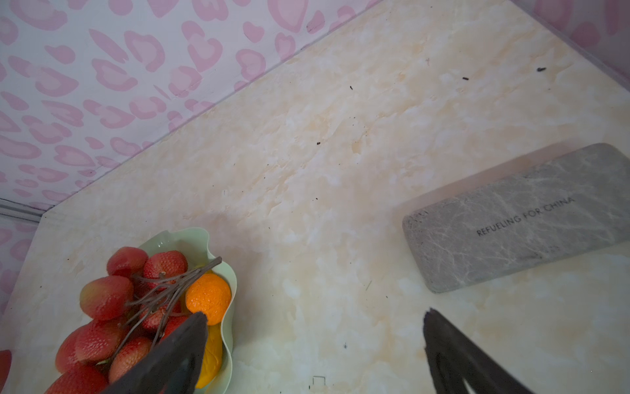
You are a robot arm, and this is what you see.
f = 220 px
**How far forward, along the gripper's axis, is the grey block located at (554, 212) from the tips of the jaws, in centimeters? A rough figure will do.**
8 cm

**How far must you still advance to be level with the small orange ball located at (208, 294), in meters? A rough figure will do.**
0.10 m

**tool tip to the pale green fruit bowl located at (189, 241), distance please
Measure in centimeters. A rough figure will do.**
24 cm

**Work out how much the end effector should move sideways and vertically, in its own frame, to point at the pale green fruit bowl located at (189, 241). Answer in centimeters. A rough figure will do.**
left: 15 cm; down: 8 cm

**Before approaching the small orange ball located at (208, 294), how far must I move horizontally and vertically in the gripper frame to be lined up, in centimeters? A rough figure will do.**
left: 11 cm; down: 10 cm

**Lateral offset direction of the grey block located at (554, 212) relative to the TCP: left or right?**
right

